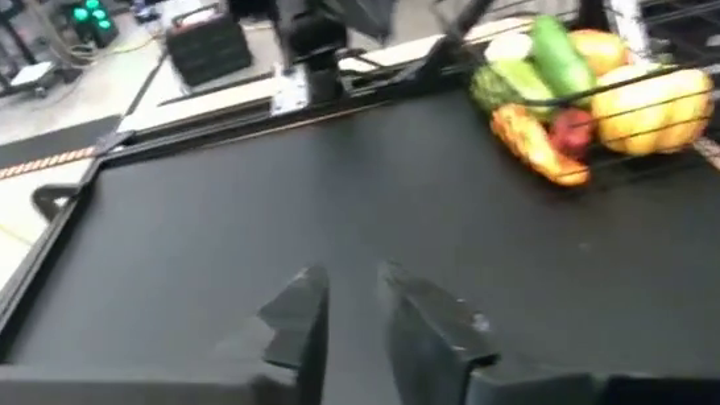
How far should the jaws open to grab the red fruit? about 3.8 cm
How much distance lies between the green cucumber seen at x=567, y=74 and the red fruit seen at x=572, y=124, point to point? about 6.6 cm
depth from camera for the green cucumber seen at x=567, y=74 about 43.8 cm
